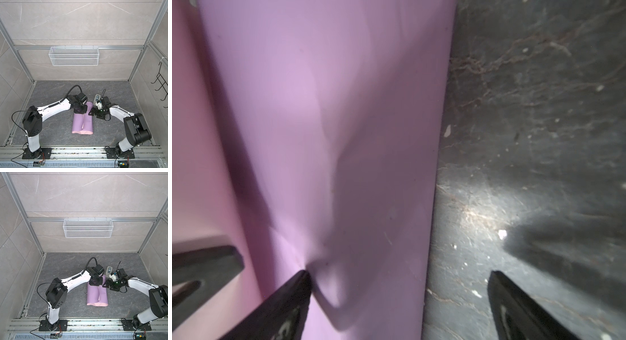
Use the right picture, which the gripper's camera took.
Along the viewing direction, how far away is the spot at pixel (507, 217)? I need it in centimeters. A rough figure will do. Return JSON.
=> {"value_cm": 10}
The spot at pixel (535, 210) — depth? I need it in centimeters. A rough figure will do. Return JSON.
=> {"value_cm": 9}
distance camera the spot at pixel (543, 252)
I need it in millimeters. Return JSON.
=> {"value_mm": 94}
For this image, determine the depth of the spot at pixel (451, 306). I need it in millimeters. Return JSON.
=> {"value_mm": 140}
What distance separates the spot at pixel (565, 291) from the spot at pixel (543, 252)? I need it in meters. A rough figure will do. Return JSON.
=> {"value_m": 0.02}
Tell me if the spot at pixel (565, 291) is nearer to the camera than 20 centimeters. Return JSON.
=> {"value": true}
